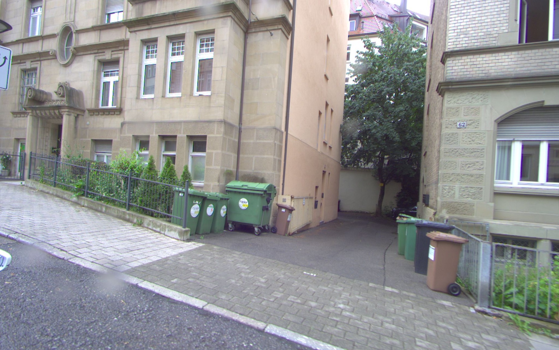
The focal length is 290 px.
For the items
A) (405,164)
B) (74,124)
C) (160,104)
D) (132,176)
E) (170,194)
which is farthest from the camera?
(405,164)

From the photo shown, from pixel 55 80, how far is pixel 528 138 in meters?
17.3

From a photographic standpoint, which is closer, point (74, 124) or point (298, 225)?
point (298, 225)

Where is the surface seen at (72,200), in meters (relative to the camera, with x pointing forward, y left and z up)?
(8.52, 6.18, -0.51)

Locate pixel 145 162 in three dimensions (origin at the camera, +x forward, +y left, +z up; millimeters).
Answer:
(8066, 3791, 541)

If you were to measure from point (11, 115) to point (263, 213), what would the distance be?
14.3 m

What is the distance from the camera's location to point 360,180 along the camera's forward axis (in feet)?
88.7

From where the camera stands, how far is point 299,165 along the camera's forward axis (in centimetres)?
1150

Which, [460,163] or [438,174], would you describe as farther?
[438,174]

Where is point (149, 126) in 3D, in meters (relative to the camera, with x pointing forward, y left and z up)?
(9.48, 4.32, 1.78)

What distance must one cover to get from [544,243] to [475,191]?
5.63 feet

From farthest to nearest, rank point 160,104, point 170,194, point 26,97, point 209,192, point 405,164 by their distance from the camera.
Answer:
point 405,164 > point 26,97 > point 160,104 > point 209,192 > point 170,194

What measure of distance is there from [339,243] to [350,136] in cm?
1130

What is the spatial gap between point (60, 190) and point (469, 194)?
11.8 metres

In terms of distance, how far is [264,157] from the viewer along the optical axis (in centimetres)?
910

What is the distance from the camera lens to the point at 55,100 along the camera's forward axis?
41.2ft

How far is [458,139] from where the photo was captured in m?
7.27

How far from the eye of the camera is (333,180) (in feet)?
59.8

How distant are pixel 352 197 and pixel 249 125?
19714 millimetres

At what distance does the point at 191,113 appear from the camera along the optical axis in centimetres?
899

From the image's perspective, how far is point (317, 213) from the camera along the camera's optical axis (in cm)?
1460

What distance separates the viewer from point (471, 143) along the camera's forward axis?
7162 millimetres

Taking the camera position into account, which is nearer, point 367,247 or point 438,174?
point 438,174
